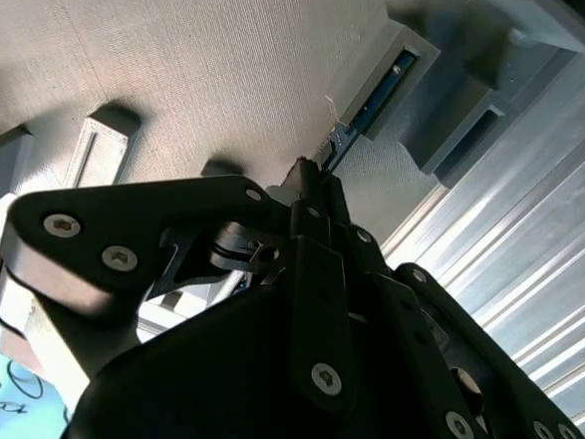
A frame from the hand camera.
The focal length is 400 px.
Compared with point x=549, y=307, is point x=176, y=117 farther from the camera? Yes or no? No
How much larger is the depth of point x=494, y=211 than that of point x=240, y=300? Tell me briefly. Roughly 10.0 cm farther from the camera.
Can you tell how far point x=482, y=311 is from the camera? Tell me briefly. I'd say 21.8 cm.
Judging from the image, how far is point x=240, y=300 from point x=176, y=117? Tell me briefly. I'd say 10.0 cm.
Which has more distance from the camera: point x=385, y=213 or point x=461, y=283? Tell me briefly. Point x=461, y=283, I'd say.
Straight-line distance, point x=494, y=211 to point x=461, y=283? Tell me briefly. 4.5 cm or so.
